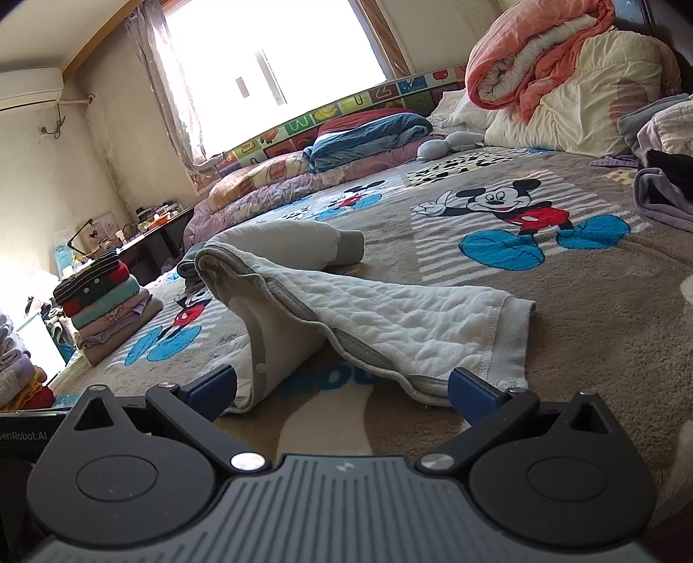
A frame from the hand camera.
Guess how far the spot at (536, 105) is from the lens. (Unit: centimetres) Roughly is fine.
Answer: 63
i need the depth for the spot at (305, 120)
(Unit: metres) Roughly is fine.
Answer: 1.65
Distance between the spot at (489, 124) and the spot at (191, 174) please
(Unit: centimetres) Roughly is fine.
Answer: 183
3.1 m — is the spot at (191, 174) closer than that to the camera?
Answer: yes
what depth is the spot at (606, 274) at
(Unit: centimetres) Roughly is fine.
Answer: 21
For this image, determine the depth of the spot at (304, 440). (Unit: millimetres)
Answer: 213
